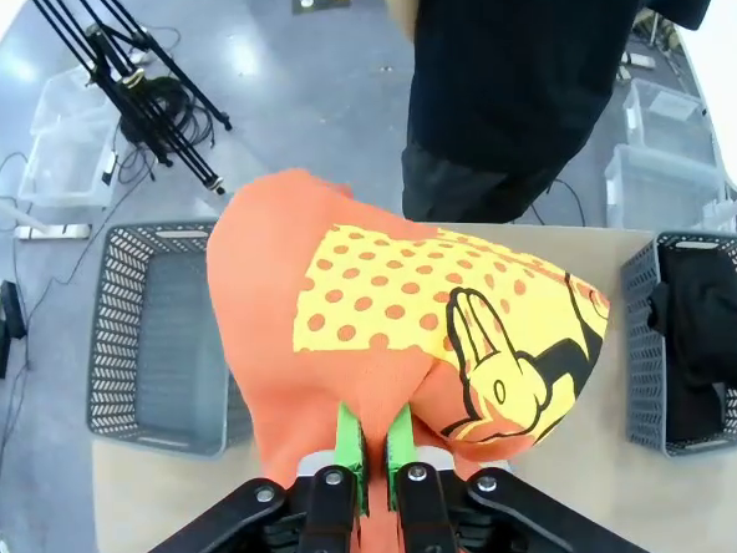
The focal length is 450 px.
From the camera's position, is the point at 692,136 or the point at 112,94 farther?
the point at 692,136

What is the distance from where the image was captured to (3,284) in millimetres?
1638

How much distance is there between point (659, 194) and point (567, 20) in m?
1.36

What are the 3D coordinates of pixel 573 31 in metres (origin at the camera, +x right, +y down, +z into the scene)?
(0.246, -0.296, 0.448)

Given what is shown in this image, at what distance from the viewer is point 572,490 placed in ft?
1.81

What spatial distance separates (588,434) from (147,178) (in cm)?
183.4

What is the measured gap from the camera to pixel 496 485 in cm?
9.8

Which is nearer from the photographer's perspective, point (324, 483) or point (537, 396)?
point (324, 483)

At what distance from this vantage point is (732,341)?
0.42 m

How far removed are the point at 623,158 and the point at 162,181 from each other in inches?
72.03

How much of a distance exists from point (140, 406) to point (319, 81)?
1.55 metres

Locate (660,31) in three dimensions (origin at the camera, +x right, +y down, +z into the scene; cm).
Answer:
(148.9, -126.3, 171.4)

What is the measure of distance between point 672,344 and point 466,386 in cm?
49.9

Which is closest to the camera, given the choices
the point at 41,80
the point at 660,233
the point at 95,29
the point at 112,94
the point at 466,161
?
the point at 660,233

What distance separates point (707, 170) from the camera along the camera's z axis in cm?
138.5

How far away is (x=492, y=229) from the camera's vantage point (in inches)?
25.66

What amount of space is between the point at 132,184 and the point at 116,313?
139.3cm

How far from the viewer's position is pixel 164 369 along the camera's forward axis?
63.8 centimetres

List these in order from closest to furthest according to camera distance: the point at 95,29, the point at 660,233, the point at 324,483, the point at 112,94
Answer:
the point at 324,483 < the point at 660,233 < the point at 95,29 < the point at 112,94

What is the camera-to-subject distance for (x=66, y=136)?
177.1cm

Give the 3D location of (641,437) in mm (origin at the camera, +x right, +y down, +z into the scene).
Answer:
(372, 218, 507)

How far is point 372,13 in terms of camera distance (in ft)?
6.13

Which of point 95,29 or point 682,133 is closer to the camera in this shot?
point 95,29
